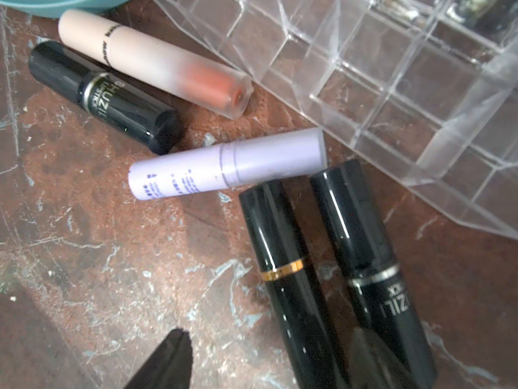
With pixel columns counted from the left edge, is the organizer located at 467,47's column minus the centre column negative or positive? positive
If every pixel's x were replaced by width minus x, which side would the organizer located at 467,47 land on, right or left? left
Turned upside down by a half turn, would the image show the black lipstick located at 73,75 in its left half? no
